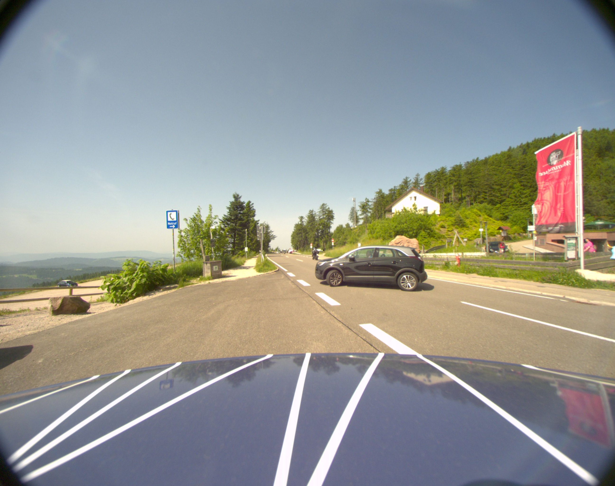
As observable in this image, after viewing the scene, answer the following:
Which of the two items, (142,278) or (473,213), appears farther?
(473,213)

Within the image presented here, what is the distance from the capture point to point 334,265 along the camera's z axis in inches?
328

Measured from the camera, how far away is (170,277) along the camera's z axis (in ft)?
31.6

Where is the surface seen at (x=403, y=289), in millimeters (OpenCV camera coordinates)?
(3715, 1718, 8506)

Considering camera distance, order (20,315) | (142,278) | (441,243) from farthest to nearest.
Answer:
(441,243) → (20,315) → (142,278)

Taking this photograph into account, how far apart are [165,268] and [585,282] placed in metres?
16.2

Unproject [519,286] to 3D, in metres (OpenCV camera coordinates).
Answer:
(8.50, 1.66, 8.68)

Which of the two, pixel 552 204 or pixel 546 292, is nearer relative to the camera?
pixel 546 292

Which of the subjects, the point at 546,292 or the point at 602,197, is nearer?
the point at 546,292

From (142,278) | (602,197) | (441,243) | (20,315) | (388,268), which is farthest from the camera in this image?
(602,197)

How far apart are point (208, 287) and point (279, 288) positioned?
3.34 m

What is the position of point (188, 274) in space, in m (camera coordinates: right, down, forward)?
(-6.29, 1.51, 11.30)

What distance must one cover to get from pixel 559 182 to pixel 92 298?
2456cm

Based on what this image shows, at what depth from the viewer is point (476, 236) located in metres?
34.6

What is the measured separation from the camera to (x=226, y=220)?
3736 centimetres

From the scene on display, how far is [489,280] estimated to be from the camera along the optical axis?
10.2 m

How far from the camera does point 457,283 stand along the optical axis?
10.1 metres

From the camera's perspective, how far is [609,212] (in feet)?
248

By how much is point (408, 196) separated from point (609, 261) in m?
47.4

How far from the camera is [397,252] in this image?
7.63 meters

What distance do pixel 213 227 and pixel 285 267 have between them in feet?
20.5

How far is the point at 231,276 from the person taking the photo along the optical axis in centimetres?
1289

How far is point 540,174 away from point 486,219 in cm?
4273
